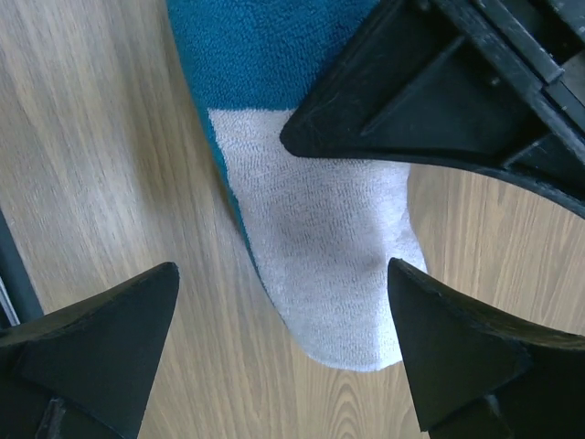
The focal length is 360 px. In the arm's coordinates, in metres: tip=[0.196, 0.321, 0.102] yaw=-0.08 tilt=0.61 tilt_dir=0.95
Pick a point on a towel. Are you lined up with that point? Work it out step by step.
Towel: at (324, 223)
Spot straight below the gripper: (259, 237)
Gap right in the picture ~ 0.025 m
Gap up in the picture ~ 0.012 m
Picture right, in the arm's axes = (cos(yaw), sin(yaw)) = (cos(-0.08), sin(-0.08)) = (0.997, -0.080)
Picture up, in the arm's axes = (-sin(yaw), cos(yaw)) = (0.080, 0.997)
Move = gap right * picture right + gap up * picture up = 0.025 * (0.997, -0.080) + 0.012 * (0.080, 0.997) = (0.026, 0.010) m
Goal = tip + move = (0.196, 0.321) + (0.026, 0.010) = (0.222, 0.331) m
Distance to move = sqrt(0.026**2 + 0.010**2) = 0.028 m
Lined up (within 0.02 m)? 0.028 >= 0.02, so no
